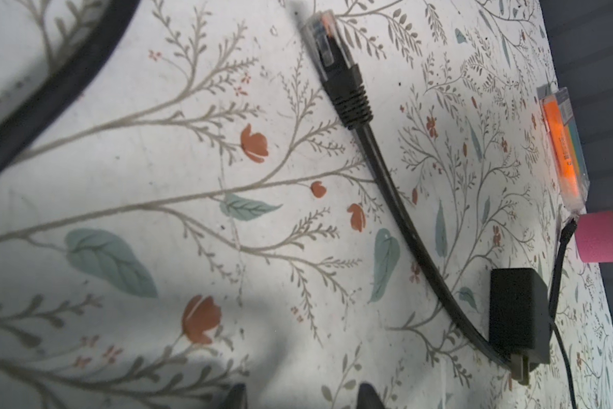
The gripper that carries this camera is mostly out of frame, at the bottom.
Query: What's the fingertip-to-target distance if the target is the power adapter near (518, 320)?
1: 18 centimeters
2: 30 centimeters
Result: 1: 18 centimeters
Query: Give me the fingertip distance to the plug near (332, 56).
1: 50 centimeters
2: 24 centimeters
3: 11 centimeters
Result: 3: 11 centimeters
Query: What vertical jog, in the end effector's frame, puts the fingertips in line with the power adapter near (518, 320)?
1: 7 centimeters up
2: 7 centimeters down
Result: 2: 7 centimeters down
